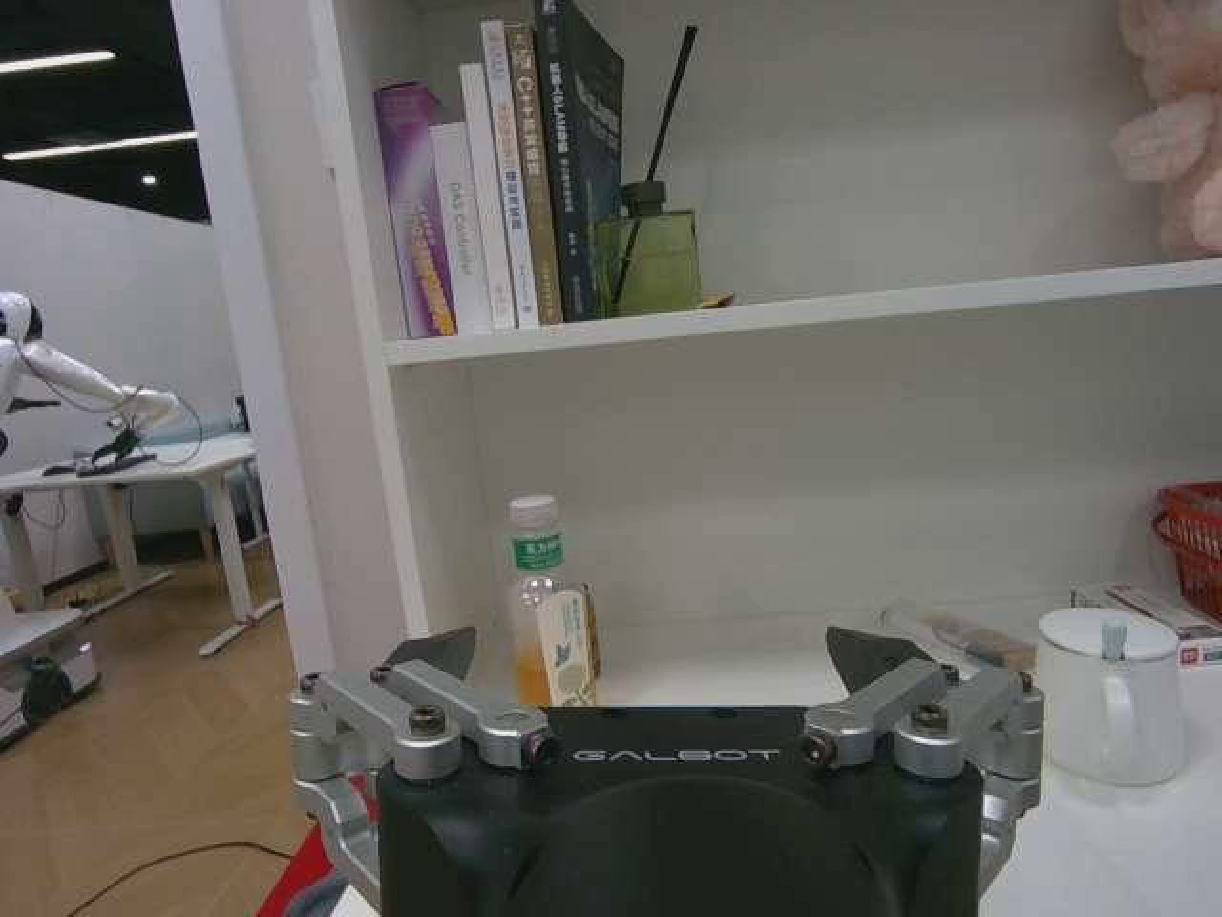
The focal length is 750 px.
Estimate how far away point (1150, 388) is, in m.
0.79
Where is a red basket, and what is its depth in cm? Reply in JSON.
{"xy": [1190, 520], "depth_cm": 72.3}
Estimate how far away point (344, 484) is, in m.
0.87
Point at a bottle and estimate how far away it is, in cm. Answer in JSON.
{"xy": [548, 619], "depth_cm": 62.6}
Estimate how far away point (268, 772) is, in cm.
207.6
